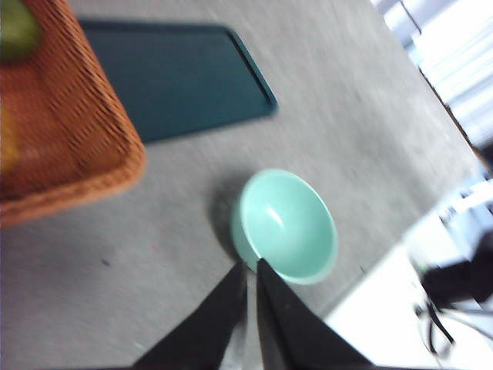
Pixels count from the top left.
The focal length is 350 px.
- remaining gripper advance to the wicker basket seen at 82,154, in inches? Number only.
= 7.4
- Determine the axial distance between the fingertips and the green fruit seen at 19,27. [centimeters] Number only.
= 20.2
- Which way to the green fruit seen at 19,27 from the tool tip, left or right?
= left
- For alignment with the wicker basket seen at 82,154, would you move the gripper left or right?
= left
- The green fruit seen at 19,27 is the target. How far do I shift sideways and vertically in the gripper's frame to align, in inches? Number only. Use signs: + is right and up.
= [-7.4, 3.6]
